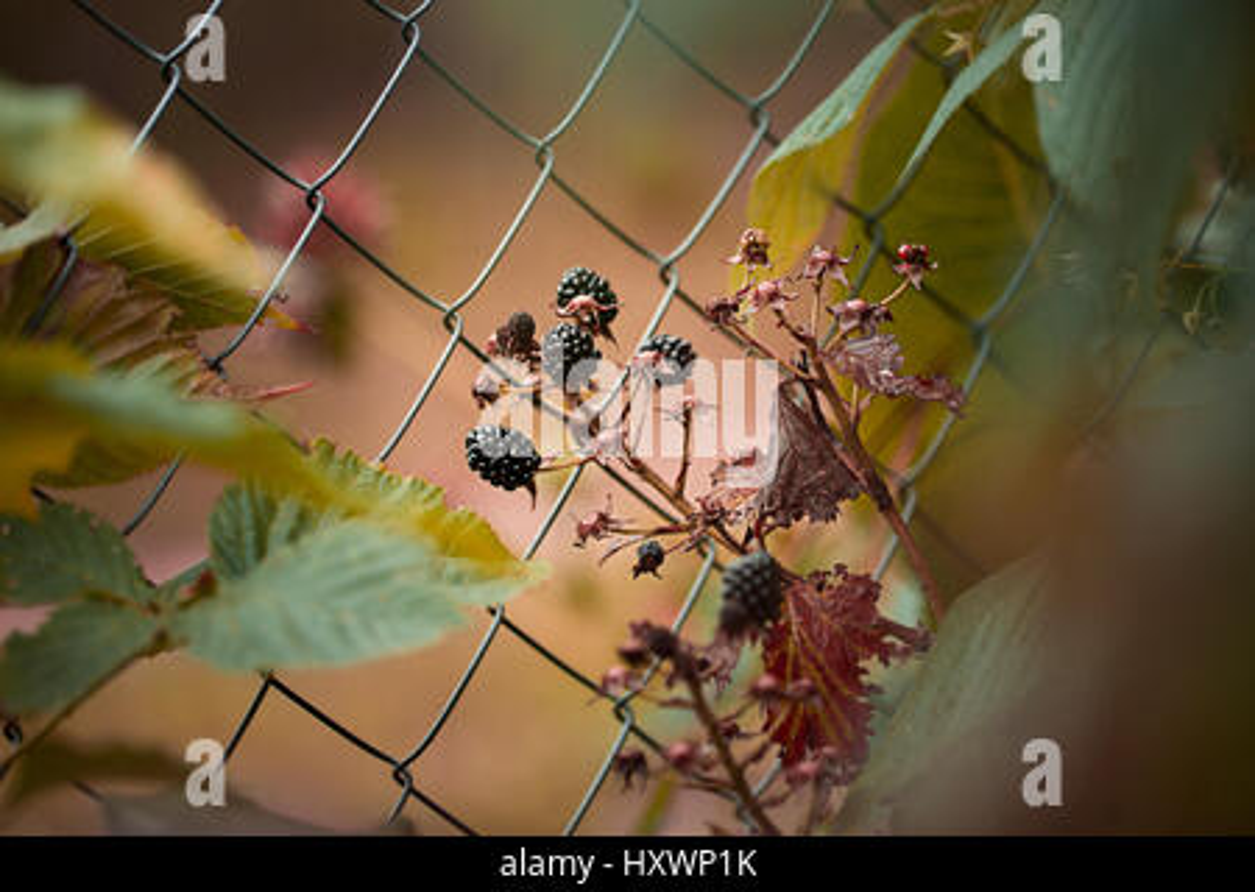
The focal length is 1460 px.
Judging from the image, how far is the ripe black blackberry seen at (x=751, y=595) from the red leaf seen at (x=829, y=667)?
Answer:
36 millimetres.
Judging from the image, how far is the thorny stem seen at (x=726, y=754) from the blackberry stem seen at (x=877, y=483)?
Answer:
92 millimetres.
Not the length, the width: how wide is the red leaf seen at (x=829, y=667)?
Answer:
38 millimetres.
how wide would u say the ripe black blackberry seen at (x=751, y=595) is
Answer:
19 millimetres.
Give your best guess for how wide the blackberry stem seen at (x=877, y=483) is.
Answer:
5 millimetres.
